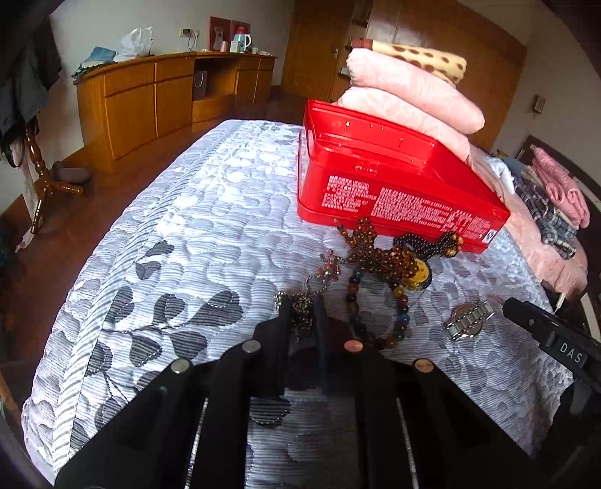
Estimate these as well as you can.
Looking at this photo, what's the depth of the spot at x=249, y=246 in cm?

16.7 cm

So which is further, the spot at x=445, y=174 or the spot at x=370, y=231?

the spot at x=445, y=174

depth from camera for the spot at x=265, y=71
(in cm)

210.2 cm

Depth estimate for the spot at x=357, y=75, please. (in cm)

76.6 cm

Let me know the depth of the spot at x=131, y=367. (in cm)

8.7 cm

